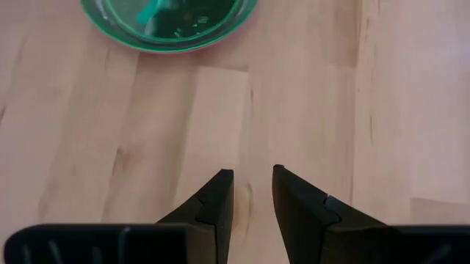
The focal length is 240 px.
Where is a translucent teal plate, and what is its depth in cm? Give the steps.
Pixel: (173, 26)
Edge pixels: (98, 26), (238, 26)
Apparent size = 238 - 98 = 140 px
True size: about 10.8 cm
Distance from the camera = focal length * true size / apparent size = 240 * 10.8 / 140 = 18.5 cm
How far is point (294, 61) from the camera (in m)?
0.200
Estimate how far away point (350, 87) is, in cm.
19.8
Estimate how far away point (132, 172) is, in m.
0.174
